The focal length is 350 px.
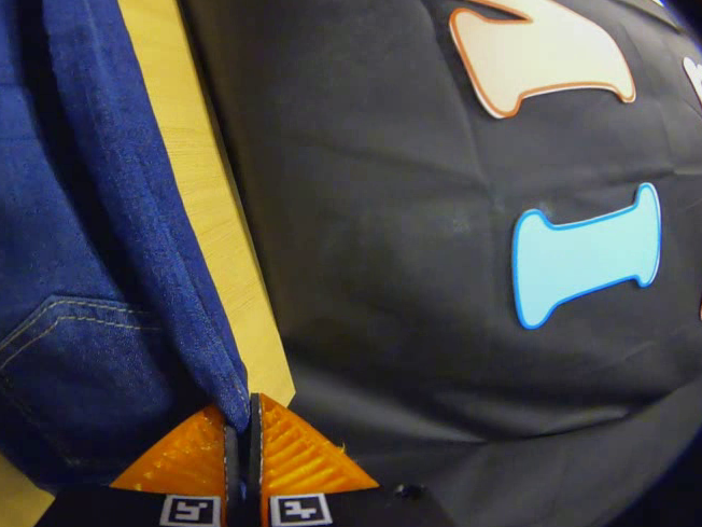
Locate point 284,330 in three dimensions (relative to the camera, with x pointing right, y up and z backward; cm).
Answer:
(-10.5, -12.5, -54.8)

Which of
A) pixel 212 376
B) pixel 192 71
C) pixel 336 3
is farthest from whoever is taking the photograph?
pixel 192 71

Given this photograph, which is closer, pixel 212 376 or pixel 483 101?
pixel 212 376

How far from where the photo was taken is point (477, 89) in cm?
33.8

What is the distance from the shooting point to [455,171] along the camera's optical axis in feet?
1.27

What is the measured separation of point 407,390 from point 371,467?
23.4 centimetres

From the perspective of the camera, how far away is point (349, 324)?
0.51 metres

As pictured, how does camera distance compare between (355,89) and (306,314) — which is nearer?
(355,89)

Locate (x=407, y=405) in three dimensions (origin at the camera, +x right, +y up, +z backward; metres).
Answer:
(0.120, -0.292, -0.586)

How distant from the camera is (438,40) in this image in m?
0.32

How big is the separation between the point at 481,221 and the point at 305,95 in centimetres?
27.6

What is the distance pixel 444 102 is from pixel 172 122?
0.33 metres

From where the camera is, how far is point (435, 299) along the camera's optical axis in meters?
0.46

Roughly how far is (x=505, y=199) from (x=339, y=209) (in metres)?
0.21

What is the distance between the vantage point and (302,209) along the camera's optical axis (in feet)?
1.44

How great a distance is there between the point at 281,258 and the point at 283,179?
0.13 meters

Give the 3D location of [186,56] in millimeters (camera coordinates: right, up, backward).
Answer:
(-214, 347, -374)

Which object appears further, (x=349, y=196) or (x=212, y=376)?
(x=349, y=196)

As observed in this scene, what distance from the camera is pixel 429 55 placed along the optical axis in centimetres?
32.8

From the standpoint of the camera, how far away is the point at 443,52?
32.3 centimetres

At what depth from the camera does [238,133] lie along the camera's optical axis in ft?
1.35

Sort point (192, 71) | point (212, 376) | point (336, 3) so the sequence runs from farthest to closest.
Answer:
point (192, 71)
point (336, 3)
point (212, 376)

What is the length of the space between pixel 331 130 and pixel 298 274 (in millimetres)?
229
